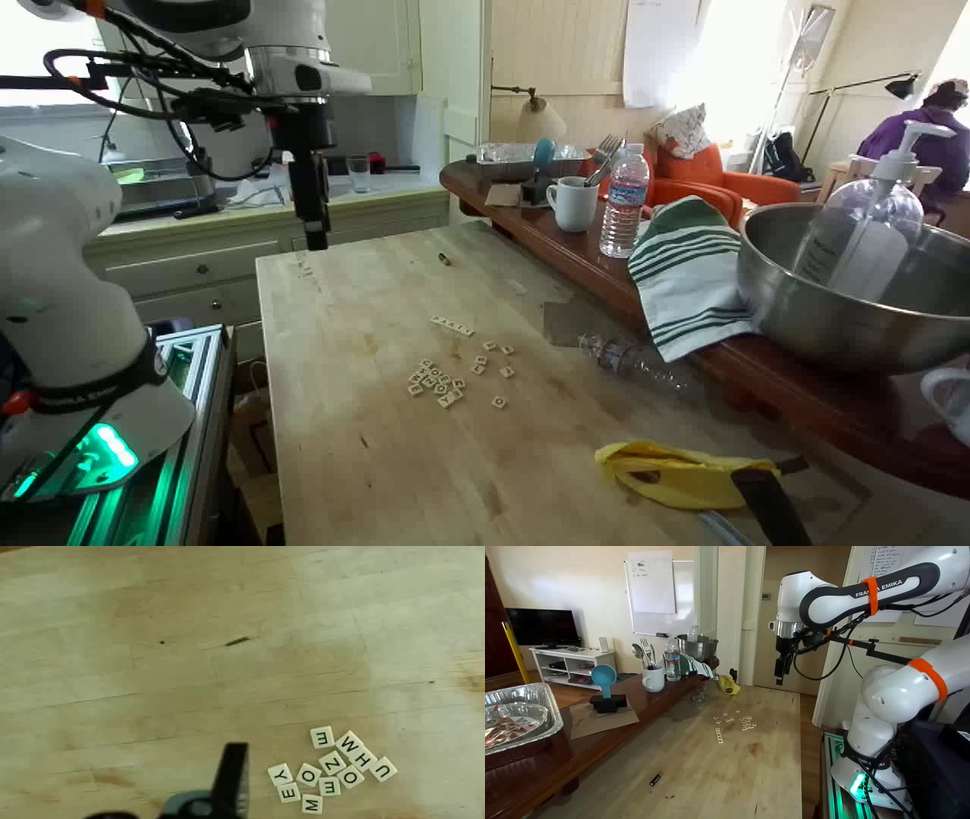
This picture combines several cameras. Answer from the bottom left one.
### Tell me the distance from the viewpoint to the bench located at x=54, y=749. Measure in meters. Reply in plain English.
I'd say 0.50 m.

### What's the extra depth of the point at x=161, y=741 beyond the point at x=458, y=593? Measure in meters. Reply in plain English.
Roughly 0.10 m.

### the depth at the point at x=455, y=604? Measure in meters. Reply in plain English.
It's roughly 0.37 m from the lens.

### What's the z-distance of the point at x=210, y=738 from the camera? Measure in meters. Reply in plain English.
Its depth is about 0.46 m.

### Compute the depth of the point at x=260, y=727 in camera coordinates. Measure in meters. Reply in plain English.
It's 0.44 m away.

